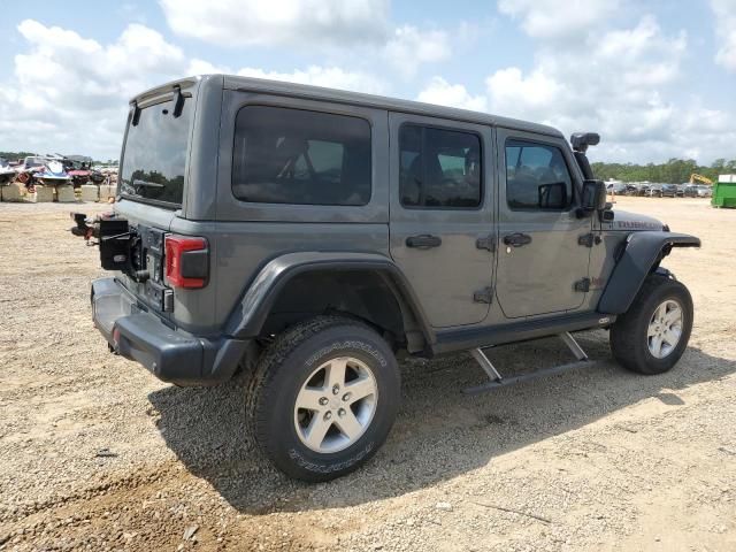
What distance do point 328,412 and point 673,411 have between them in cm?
260

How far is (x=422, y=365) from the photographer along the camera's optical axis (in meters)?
4.90

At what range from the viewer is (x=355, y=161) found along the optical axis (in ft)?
10.5

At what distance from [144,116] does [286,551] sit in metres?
2.69

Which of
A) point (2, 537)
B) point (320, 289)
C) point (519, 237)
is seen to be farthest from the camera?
point (519, 237)

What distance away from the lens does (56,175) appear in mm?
23547

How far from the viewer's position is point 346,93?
315 cm

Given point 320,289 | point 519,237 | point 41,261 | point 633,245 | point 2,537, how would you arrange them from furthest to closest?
point 41,261 > point 633,245 > point 519,237 > point 320,289 > point 2,537

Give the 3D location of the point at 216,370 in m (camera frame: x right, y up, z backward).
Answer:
(-0.72, -0.45, -2.75)

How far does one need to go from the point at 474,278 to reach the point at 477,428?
3.21ft

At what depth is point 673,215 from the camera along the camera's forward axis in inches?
1075

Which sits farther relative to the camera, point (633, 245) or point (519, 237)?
point (633, 245)

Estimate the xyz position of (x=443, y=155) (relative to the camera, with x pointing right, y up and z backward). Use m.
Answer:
(0.46, 0.74, -3.56)

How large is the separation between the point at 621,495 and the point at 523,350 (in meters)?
2.49

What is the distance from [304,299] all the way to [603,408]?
2360mm

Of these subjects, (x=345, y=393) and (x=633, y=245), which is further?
(x=633, y=245)

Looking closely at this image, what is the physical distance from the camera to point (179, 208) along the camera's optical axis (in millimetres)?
2863

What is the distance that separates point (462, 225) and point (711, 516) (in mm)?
1995

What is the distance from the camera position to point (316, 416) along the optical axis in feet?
9.78

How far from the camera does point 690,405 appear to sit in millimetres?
4203

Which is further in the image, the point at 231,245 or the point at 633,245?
the point at 633,245

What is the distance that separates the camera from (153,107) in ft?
11.4

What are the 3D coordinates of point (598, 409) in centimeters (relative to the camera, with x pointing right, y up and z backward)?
(163, -95, -409)
